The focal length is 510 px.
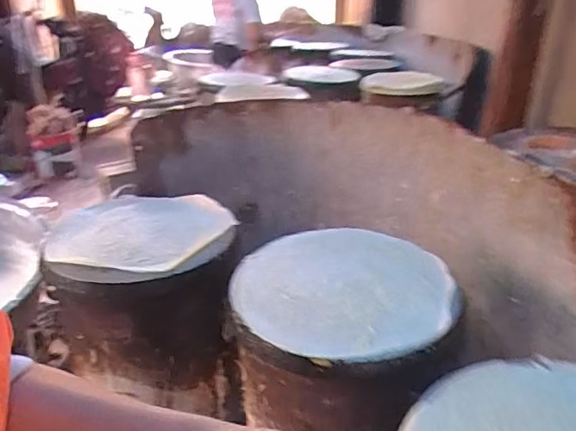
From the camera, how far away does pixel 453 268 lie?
120.1cm

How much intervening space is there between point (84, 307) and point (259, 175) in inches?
28.79

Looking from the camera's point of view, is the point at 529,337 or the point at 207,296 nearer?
the point at 207,296

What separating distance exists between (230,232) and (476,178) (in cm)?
53.8

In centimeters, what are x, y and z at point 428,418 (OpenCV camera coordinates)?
(16.7, 24.2, 60.6)

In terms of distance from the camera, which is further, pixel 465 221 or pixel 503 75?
pixel 503 75

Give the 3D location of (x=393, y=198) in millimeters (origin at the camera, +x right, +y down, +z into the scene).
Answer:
(293, -47, 1412)

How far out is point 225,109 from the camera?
1.454 metres

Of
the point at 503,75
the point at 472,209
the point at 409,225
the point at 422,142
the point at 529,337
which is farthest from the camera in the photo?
the point at 503,75

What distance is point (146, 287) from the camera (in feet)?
2.927

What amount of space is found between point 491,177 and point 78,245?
33.02 inches

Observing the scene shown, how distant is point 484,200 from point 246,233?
2.683 feet

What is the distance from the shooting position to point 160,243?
0.995 metres

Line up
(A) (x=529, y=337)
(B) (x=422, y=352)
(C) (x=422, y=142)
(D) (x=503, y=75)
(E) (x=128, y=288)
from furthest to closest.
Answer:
(D) (x=503, y=75) → (C) (x=422, y=142) → (A) (x=529, y=337) → (E) (x=128, y=288) → (B) (x=422, y=352)

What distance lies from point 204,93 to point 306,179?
126.6cm

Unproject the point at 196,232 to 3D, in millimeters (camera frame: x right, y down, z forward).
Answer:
(-188, 34, 1041)

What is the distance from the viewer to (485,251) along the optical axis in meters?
1.106

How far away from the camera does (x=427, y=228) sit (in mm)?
1398

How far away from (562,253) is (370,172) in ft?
1.939

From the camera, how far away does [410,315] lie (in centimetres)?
75.5

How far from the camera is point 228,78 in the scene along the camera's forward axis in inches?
95.45

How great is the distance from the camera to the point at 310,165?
57.99 inches
